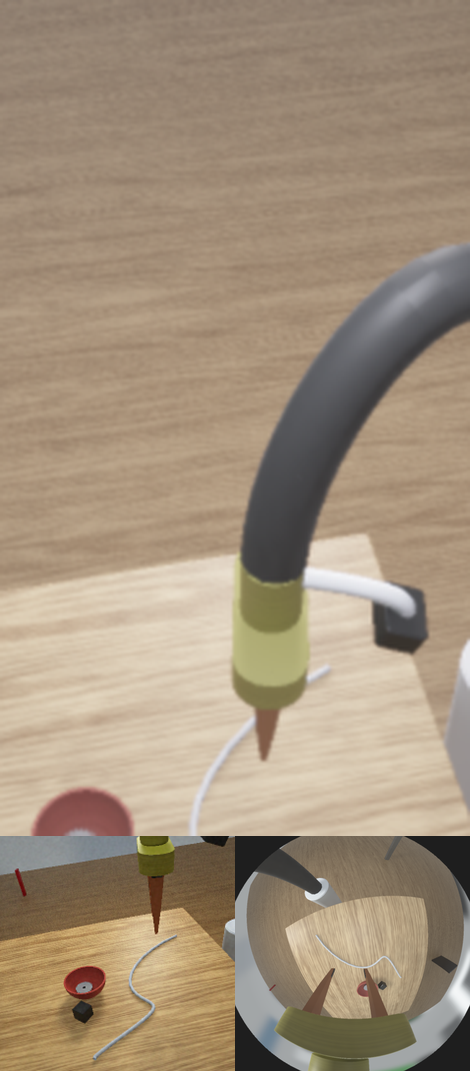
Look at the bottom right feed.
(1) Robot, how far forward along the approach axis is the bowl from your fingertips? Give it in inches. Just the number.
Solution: 4.0
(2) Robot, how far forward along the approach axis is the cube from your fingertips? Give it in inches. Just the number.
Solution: 3.3
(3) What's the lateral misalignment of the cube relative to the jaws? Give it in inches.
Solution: 4.9 to the right
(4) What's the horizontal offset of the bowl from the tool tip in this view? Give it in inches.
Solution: 1.9 to the right
